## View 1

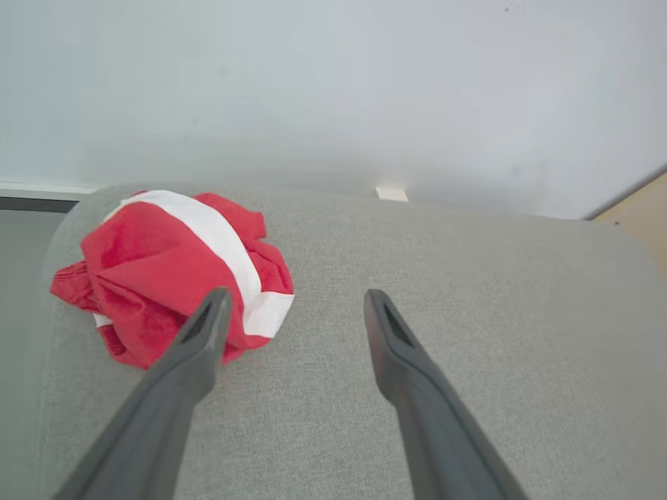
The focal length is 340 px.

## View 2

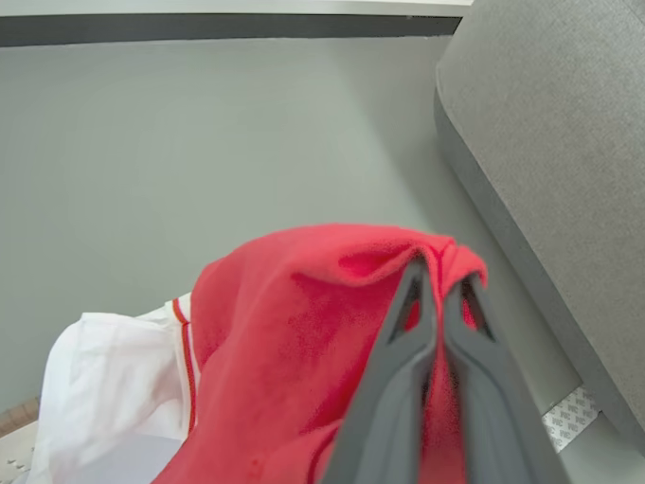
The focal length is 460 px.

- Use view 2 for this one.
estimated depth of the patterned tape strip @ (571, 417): 49.5 centimetres.
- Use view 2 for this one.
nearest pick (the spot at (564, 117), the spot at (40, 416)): The spot at (40, 416).
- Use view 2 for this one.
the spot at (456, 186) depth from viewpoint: 63.1 centimetres.
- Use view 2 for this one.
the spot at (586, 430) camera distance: 49.3 centimetres.
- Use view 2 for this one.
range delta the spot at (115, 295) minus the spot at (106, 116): -9.1 centimetres.
